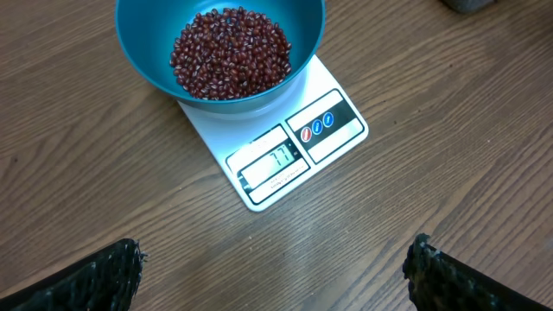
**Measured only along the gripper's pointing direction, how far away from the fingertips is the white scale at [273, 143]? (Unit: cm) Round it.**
Depth-wise, along the approach, the white scale at [273, 143] lies in front of the fingers by 19 centimeters.

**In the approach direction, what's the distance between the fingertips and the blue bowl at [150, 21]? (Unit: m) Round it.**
The forward distance from the fingertips along the tool axis to the blue bowl at [150, 21] is 0.21 meters.

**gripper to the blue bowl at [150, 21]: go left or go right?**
To bring the tool in line with the blue bowl at [150, 21], nudge it left.

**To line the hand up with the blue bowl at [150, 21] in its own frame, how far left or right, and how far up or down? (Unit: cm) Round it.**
The in-plane displacement from the gripper axis to the blue bowl at [150, 21] amounts to 11 centimeters left and 7 centimeters up.

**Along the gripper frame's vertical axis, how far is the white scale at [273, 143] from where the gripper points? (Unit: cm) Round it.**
The gripper's vertical error to the white scale at [273, 143], expressed in its own frame, is 4 centimeters down.

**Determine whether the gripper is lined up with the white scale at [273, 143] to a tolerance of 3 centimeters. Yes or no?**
no

